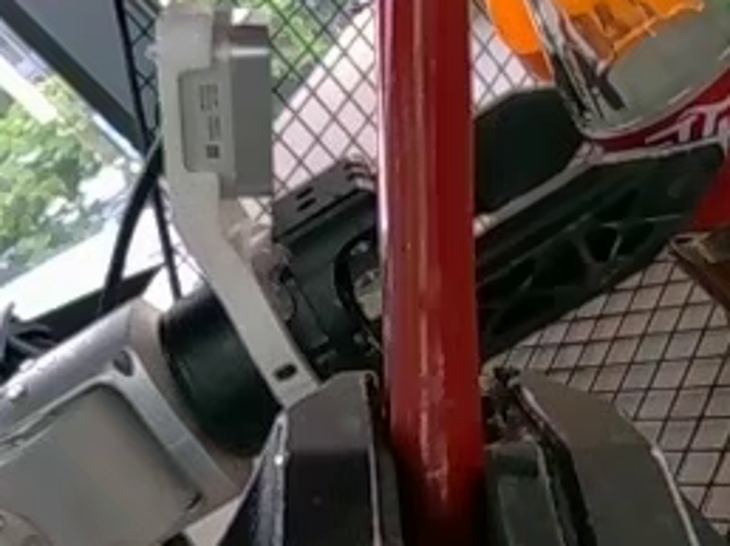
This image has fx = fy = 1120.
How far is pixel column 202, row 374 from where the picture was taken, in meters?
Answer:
Looks like 0.262 m.
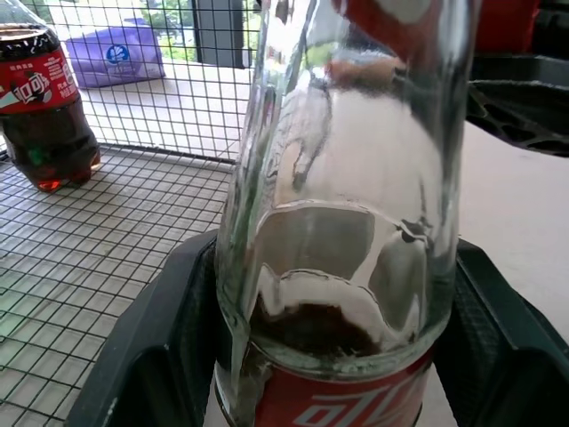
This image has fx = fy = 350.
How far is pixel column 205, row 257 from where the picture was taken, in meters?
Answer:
Looks like 0.073 m.
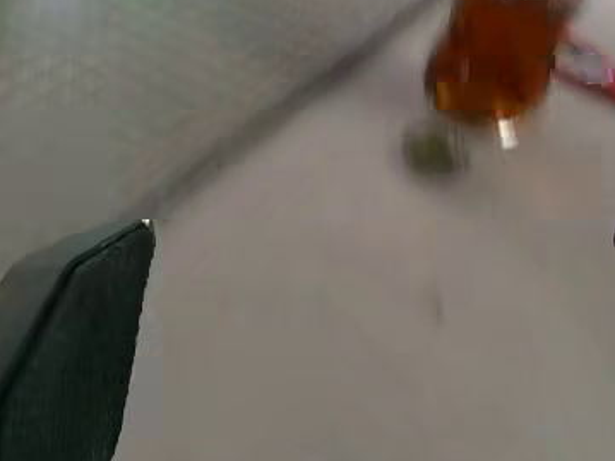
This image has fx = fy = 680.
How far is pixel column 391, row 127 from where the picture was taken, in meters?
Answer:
Looks like 0.294 m.
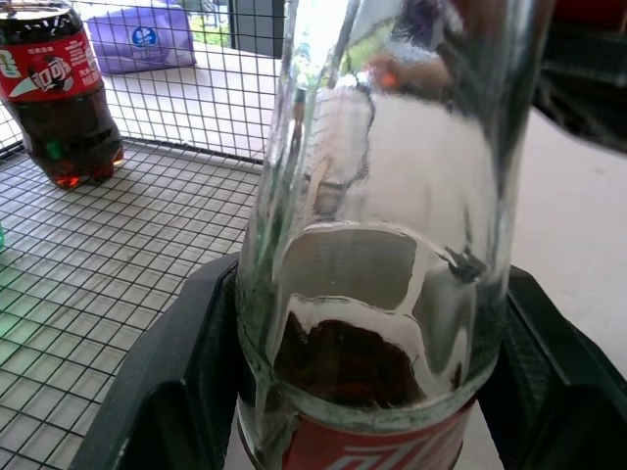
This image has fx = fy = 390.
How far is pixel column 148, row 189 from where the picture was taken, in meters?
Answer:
Looks like 0.291 m.
